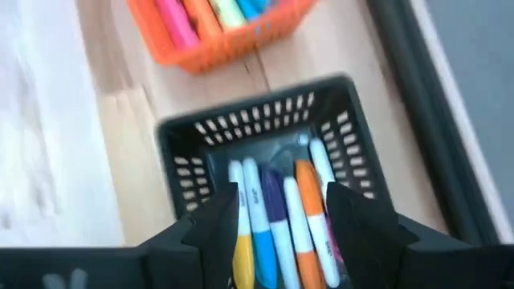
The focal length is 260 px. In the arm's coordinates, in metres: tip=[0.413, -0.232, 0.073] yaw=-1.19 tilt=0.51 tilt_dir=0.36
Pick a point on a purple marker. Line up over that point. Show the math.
Purple marker: pixel (271, 180)
Where the gripper would land: (271, 187)
Offset right in the picture ≈ 0.000 m
Offset up in the picture ≈ 0.005 m
Picture right, in the arm's axes = (cos(yaw), sin(yaw)) = (cos(-1.19), sin(-1.19)) = (0.372, -0.928)
Picture up, in the arm's axes = (-sin(yaw), cos(yaw)) = (0.928, 0.372)
Move = offset right × picture right + offset up × picture up = 0.000 × (0.372, -0.928) + 0.005 × (0.928, 0.372) = (0.005, 0.002) m
New position = tip + move = (0.413, -0.232) + (0.005, 0.002) = (0.418, -0.230) m
Distance to move = √(0.005² + 0.002²) = 0.005 m
Lined up before the move (within 0.02 m)? 0.005 < 0.02, so yes
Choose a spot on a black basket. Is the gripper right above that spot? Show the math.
Black basket: pixel (234, 132)
Where the gripper would land: (271, 187)
Offset right in the picture ≈ -0.025 m
Offset up in the picture ≈ 0.037 m
Picture right, in the arm's axes = (cos(yaw), sin(yaw)) = (cos(-1.19), sin(-1.19)) = (0.372, -0.928)
Picture up, in the arm's axes = (-sin(yaw), cos(yaw)) = (0.928, 0.372)
Move = offset right × picture right + offset up × picture up = -0.025 × (0.372, -0.928) + 0.037 × (0.928, 0.372) = (0.025, 0.037) m
New position = tip + move = (0.413, -0.232) + (0.025, 0.037) = (0.438, -0.195) m
Distance to move = √(0.025² + 0.037²) = 0.045 m
Lined up (within 0.02 m)? 0.045 ≥ 0.02, so no
